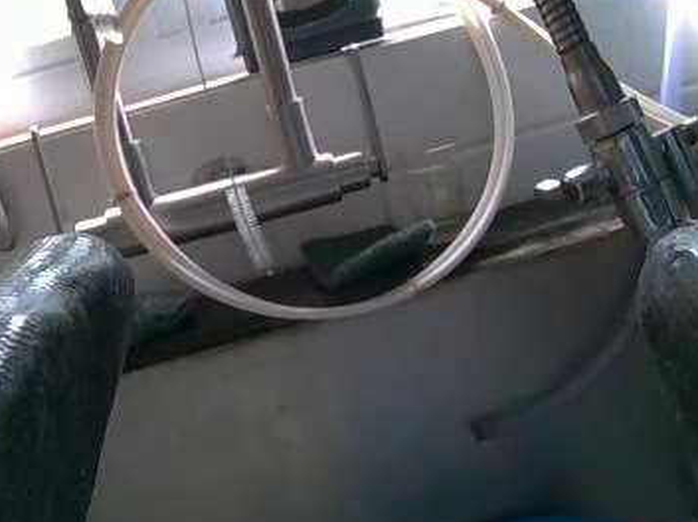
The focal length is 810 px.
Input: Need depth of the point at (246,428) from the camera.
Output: 45.7cm.
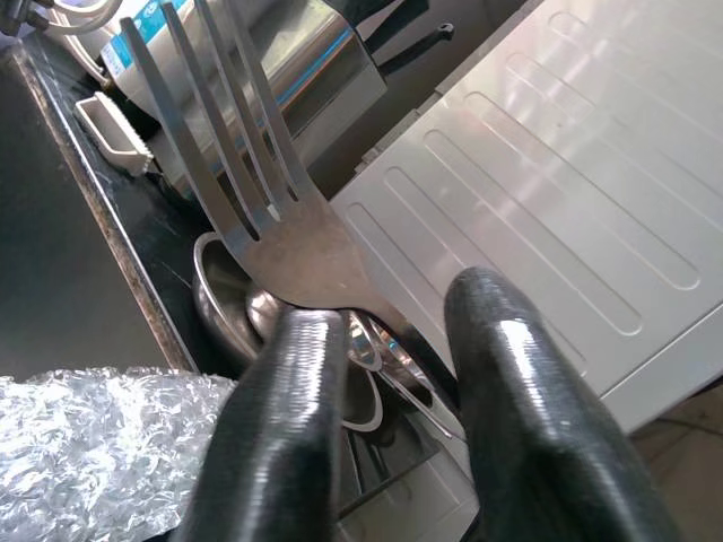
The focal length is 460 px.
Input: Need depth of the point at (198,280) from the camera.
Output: 28.1cm.
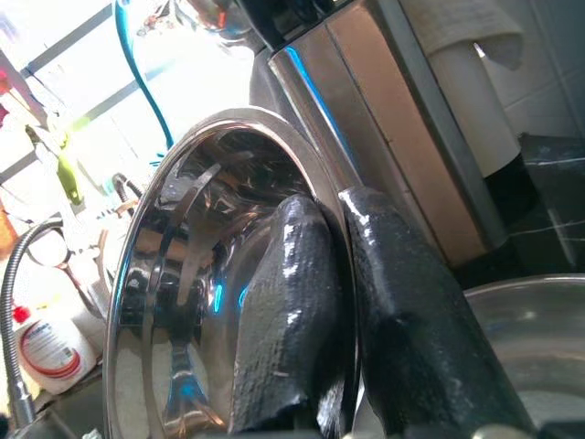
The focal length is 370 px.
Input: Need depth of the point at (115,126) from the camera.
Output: 56.6cm.
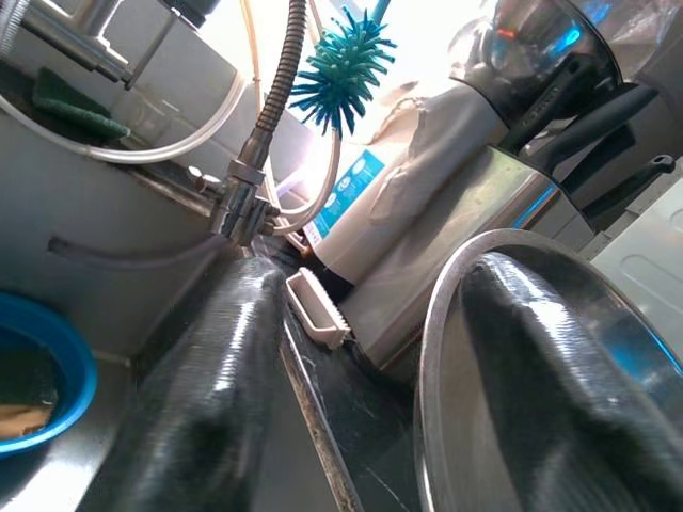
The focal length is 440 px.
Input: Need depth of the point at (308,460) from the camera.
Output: 26.5cm.
